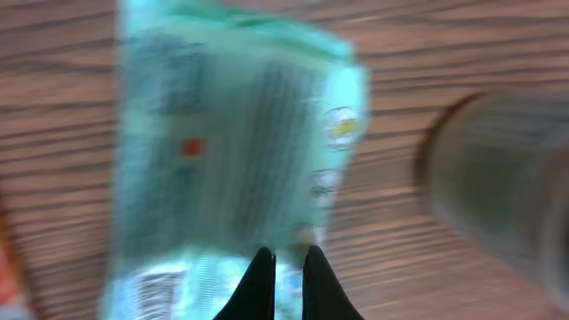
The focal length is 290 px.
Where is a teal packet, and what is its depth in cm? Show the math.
Position in the image: (232, 152)
Opposite edges: (116, 157), (343, 172)
Span in the image = sqrt((343 - 116)^2 + (172 - 157)^2) = 227 px
Real span: about 8.7 cm
Depth = focal length * real span / span in the image = 290 * 8.7 / 227 = 11.1 cm
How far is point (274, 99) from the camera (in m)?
0.101
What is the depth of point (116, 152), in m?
0.105
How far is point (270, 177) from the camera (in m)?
0.107
